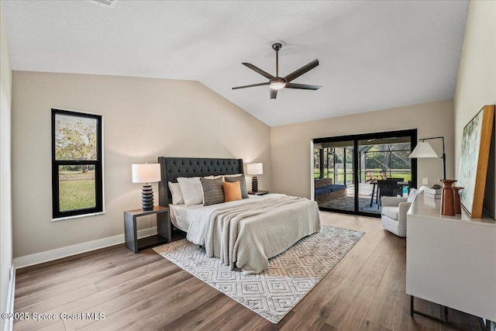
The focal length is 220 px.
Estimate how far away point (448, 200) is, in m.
1.752
